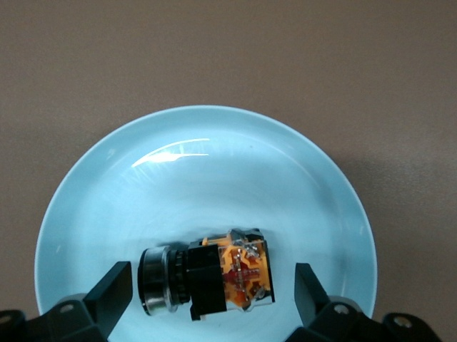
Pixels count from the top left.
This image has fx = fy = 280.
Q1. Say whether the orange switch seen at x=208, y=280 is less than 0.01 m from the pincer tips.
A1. No.

